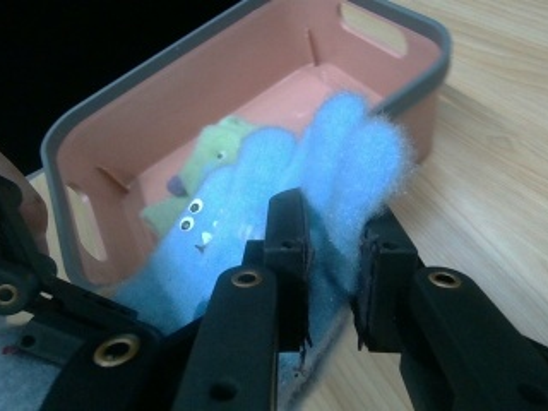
the bin located at [98, 144] depth (mm) ... 331
pixel [110, 175] depth (mm) ... 346
pixel [309, 216] depth (mm) ... 91
pixel [300, 339] depth (mm) ... 76
pixel [442, 223] depth (mm) ... 250
pixel [161, 175] depth (mm) ... 362
pixel [523, 105] depth from viewpoint (mm) ... 282
